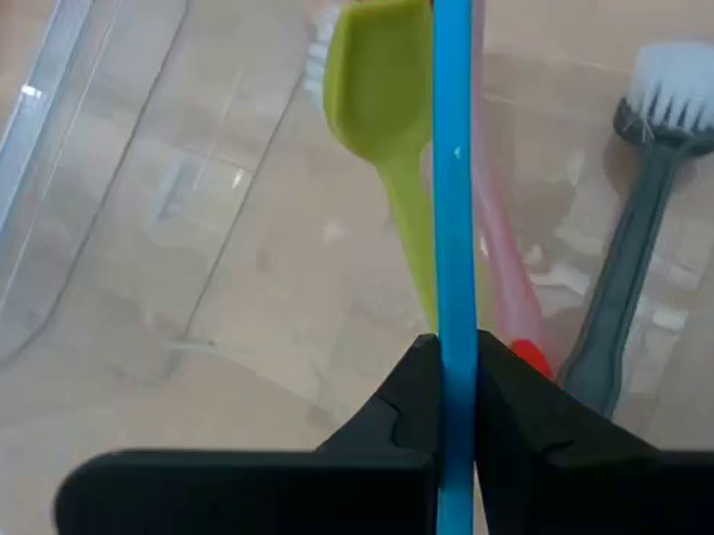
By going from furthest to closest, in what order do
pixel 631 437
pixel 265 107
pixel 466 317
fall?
pixel 265 107 > pixel 466 317 > pixel 631 437

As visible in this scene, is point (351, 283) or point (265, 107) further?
point (265, 107)

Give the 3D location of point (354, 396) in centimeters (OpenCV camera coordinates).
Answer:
(-0.1, 6.1, 22.8)

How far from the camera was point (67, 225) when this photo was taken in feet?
1.053

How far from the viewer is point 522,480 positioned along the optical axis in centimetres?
6.2

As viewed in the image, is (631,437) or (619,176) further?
(619,176)

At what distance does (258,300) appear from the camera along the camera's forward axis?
0.843ft

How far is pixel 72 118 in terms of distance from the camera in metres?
0.336

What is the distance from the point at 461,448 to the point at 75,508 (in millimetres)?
63

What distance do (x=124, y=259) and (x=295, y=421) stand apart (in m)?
0.147

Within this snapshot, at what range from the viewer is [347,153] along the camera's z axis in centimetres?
25.0

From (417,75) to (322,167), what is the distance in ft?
0.396

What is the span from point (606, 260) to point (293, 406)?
0.522ft

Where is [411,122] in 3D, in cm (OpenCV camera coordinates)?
(1.7, -4.4, 14.6)

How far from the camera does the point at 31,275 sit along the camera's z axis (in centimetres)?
32.7

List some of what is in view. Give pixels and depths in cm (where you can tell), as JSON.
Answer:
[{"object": "dark brush", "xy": [644, 238], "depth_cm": 17.8}, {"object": "red brush", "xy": [510, 283]}, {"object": "yellow-green brush", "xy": [384, 104], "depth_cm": 14.1}]

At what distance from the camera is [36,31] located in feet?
1.195

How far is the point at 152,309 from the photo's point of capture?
28.4 centimetres
